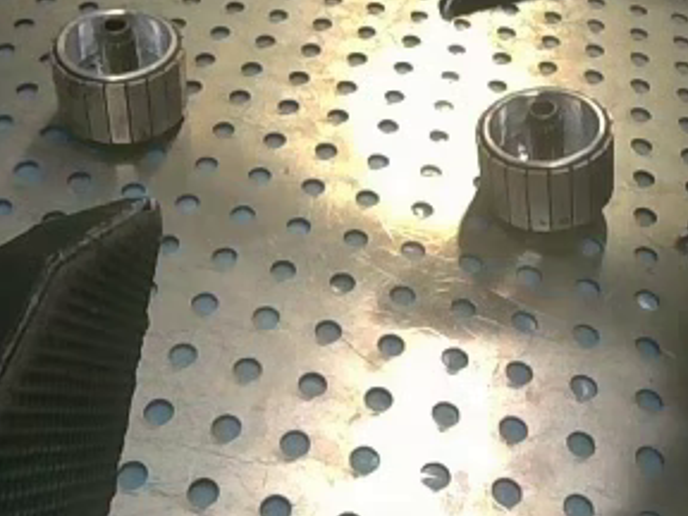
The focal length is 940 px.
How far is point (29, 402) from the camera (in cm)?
7.0
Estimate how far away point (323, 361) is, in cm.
22.0
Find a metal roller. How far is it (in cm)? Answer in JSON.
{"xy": [545, 139], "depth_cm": 25.5}
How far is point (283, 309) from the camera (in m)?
0.231
